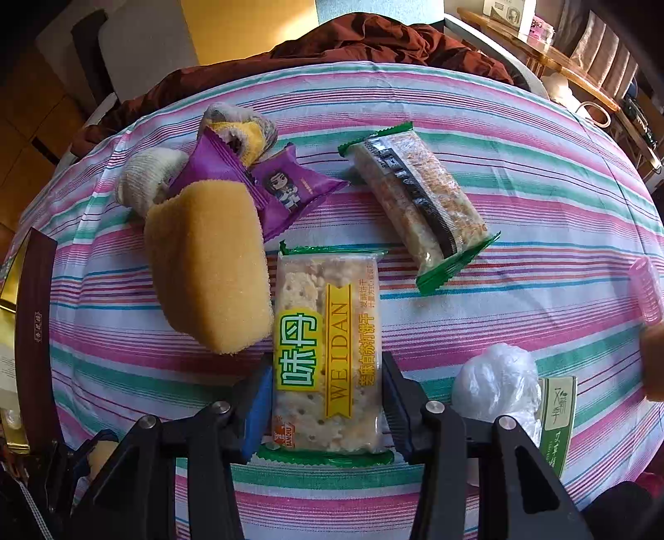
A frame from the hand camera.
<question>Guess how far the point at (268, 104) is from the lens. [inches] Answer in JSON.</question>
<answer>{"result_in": 7.7}</answer>
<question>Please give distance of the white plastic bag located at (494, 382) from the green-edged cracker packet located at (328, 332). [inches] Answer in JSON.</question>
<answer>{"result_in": 3.0}</answer>
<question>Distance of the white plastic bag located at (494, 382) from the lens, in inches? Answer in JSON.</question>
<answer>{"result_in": 3.4}</answer>
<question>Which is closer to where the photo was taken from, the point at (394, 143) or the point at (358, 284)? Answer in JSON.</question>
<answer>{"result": "point at (358, 284)"}</answer>
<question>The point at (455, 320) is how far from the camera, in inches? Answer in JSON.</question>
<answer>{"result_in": 4.9}</answer>
